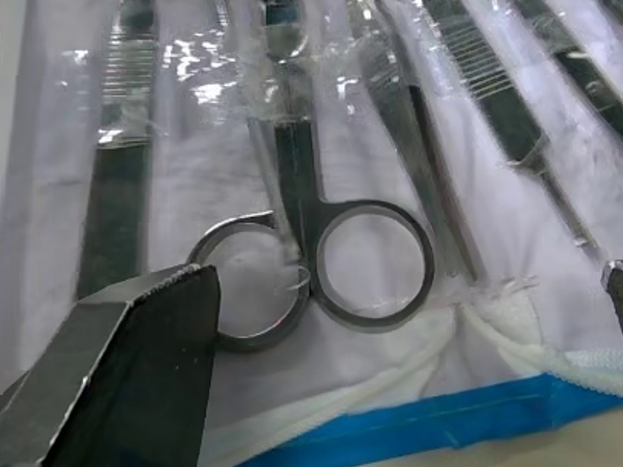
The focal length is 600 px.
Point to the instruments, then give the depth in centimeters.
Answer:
(297, 168), 12.3 centimeters

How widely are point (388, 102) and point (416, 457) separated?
0.235ft

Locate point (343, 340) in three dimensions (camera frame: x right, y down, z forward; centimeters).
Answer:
(0.6, 1.8, 10.3)

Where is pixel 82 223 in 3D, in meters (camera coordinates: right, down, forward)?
(-0.043, -0.002, 0.118)

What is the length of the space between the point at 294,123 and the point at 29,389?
0.268 ft

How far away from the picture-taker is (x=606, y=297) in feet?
0.328

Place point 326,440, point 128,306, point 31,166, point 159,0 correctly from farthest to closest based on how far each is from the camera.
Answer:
point 159,0
point 31,166
point 326,440
point 128,306

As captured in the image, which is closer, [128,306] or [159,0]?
[128,306]

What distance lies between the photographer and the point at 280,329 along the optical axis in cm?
10.5

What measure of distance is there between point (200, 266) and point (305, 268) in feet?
0.065

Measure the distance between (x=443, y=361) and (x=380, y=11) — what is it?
8.8 cm

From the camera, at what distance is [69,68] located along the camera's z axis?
143 millimetres

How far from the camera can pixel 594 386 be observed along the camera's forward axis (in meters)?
0.094

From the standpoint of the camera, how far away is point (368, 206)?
0.379 feet

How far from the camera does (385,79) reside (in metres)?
0.131

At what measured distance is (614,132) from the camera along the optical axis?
120 millimetres

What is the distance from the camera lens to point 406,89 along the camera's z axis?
0.423 ft

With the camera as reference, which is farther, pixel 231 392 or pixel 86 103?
pixel 86 103
